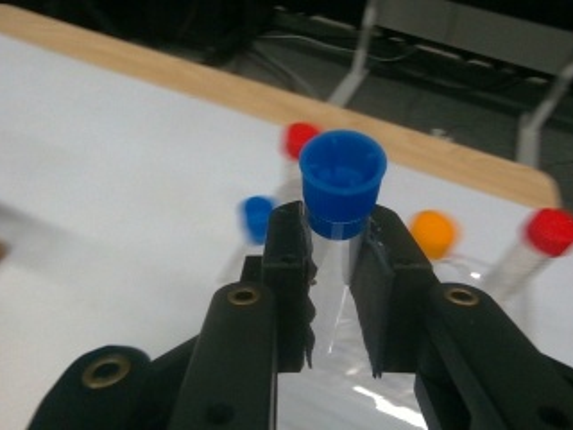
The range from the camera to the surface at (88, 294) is 26.3cm.
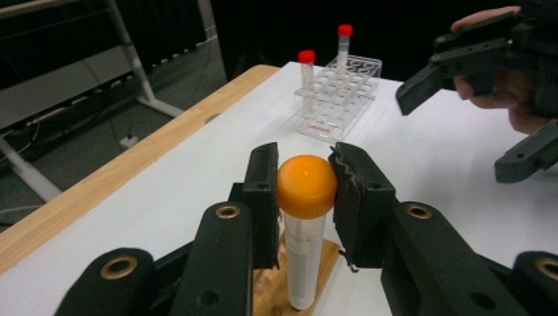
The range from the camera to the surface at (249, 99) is 55.9cm.
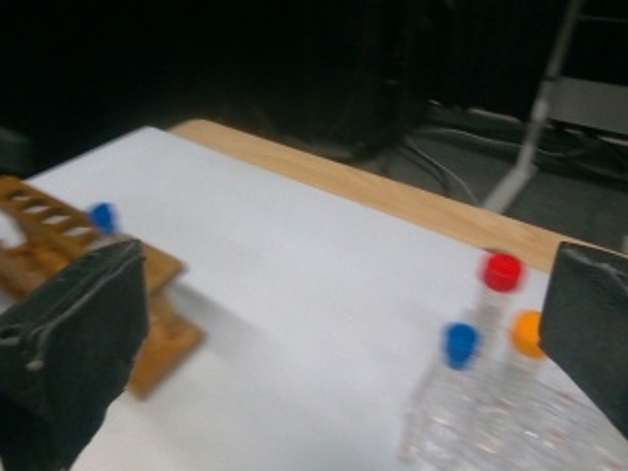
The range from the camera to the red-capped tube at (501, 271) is 22.1cm.
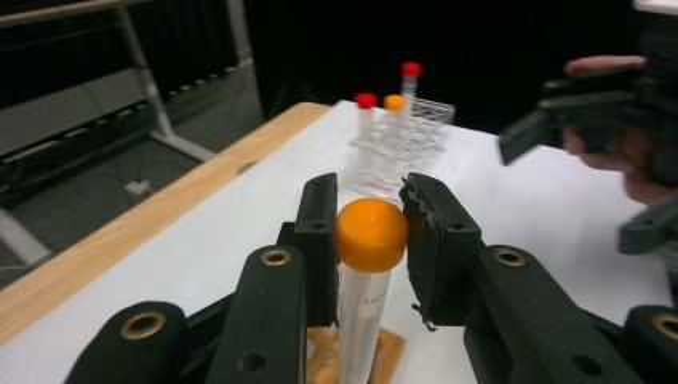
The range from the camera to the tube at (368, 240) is 8.5cm.
